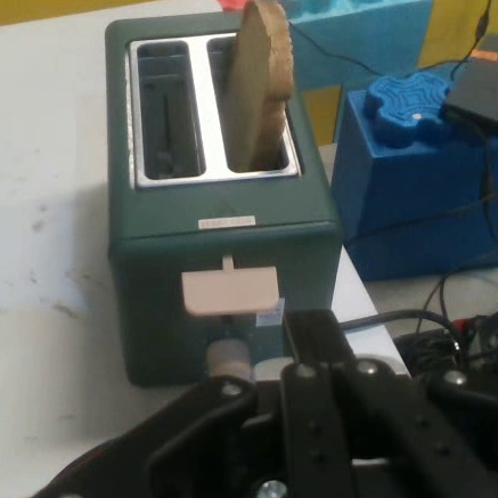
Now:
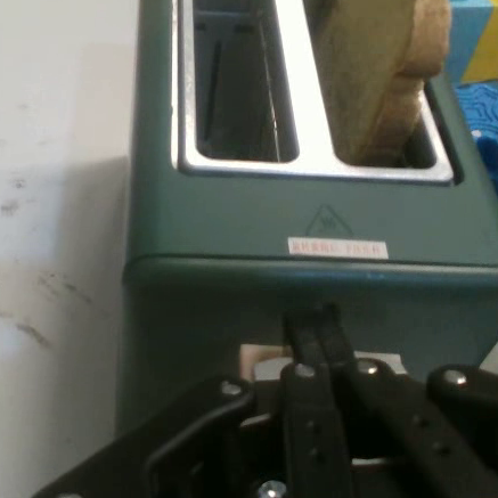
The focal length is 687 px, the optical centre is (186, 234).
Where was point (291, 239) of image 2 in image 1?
[200, 221]
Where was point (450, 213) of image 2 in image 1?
[294, 194]
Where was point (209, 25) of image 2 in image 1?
[156, 85]
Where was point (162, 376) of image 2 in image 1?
[143, 313]
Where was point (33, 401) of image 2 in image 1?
[70, 353]
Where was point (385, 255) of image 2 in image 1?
[254, 223]
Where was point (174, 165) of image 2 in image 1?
[132, 186]
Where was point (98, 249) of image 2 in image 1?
[104, 247]
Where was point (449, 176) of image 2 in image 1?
[297, 170]
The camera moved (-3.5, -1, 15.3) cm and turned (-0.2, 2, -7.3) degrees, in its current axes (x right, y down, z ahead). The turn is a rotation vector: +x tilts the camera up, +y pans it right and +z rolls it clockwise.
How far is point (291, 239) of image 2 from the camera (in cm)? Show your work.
In image 1: (200, 221)
Lens distortion: small
Corrected for the turn = (200, 221) rotated by (0.2, -2, 7.3) degrees = (178, 219)
Parallax in x = 178 - 291 = -113 px
Pixels from centre = 178 - 186 = -8 px
Depth = (focal length * move right - pixels from centre * move ahead) / parallax = (687 * (-3.5) - (-8) * 15.3) / (-113) = (-2404.5 - (-122.4)) / (-113) = -2282.1 / (-113) = 20.2 cm
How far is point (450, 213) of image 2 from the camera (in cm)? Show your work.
In image 1: (294, 194)
Lens distortion: small
Corrected for the turn = (294, 194) rotated by (0.2, -2, 7.3) degrees = (274, 204)
Parallax in x = 274 - 450 = -176 px
Pixels from centre = 274 - 186 = 88 px
Depth = (focal length * move right - pixels from centre * move ahead) / parallax = (687 * (-3.5) - 88 * 15.3) / (-176) = (-2404.5 - 1346.4) / (-176) = -3750.9 / (-176) = 21.3 cm
